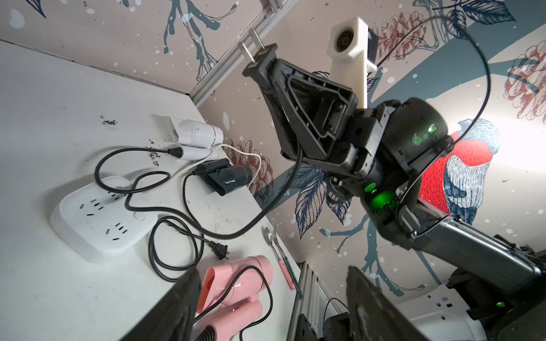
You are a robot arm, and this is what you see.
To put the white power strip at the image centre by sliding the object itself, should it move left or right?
right
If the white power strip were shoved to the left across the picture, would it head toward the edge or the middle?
the edge
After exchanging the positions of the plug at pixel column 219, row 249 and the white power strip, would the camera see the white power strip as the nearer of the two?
no
